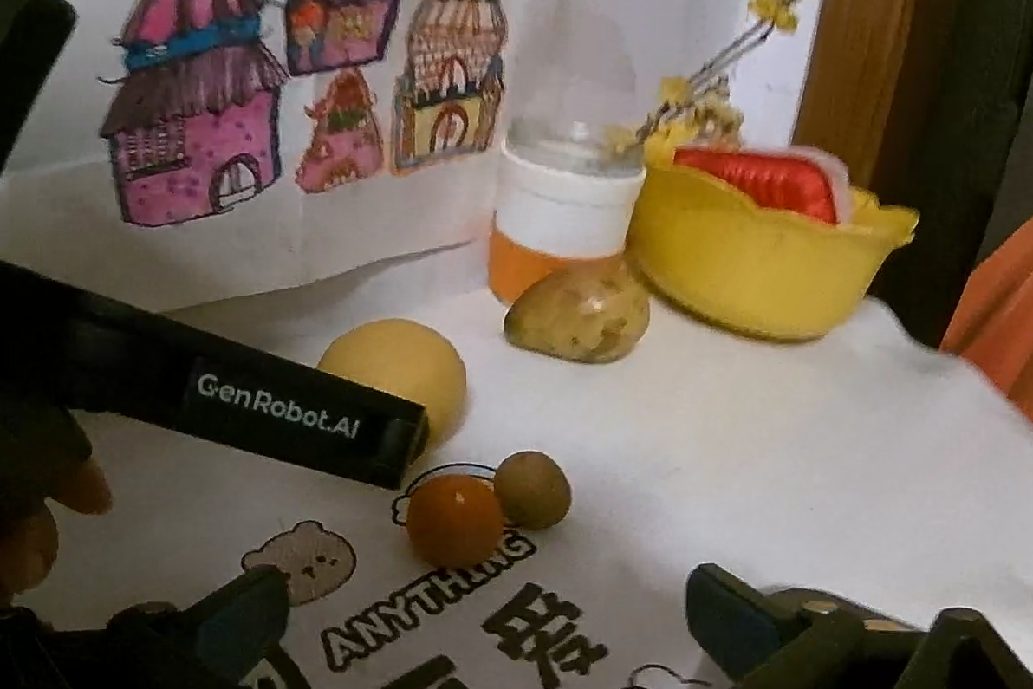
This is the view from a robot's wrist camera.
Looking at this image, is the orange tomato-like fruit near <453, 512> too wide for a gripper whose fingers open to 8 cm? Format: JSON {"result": false}
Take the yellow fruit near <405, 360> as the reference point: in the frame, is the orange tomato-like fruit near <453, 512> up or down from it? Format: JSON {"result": "down"}
